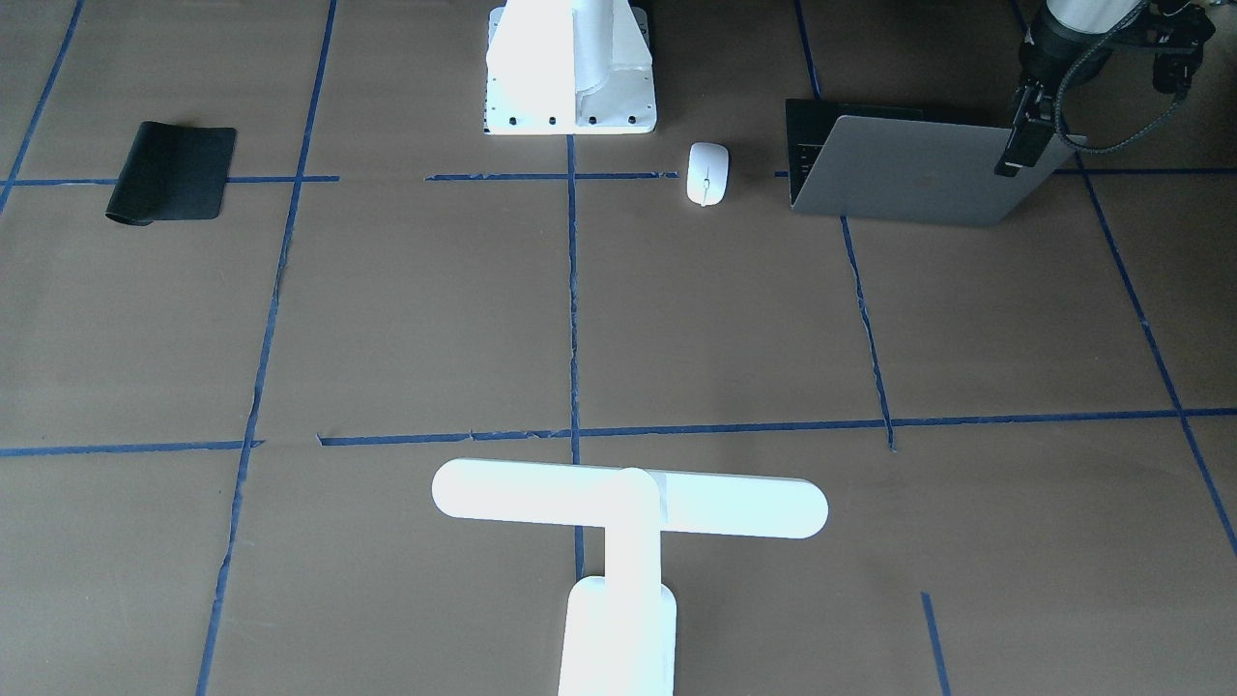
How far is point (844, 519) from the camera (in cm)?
80.6
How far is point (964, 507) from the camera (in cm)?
81.6
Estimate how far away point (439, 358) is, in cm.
87.1
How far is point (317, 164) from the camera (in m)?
0.98
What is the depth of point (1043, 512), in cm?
81.7
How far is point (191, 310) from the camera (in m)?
0.88
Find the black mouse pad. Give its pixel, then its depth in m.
(204, 154), 0.983 m
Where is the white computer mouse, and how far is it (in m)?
(706, 184), 0.973 m
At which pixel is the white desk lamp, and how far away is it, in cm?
(620, 626), 42.5 cm
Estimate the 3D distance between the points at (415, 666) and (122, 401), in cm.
49.5
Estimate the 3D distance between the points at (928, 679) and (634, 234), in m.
0.66
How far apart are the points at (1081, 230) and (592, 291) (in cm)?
74.3
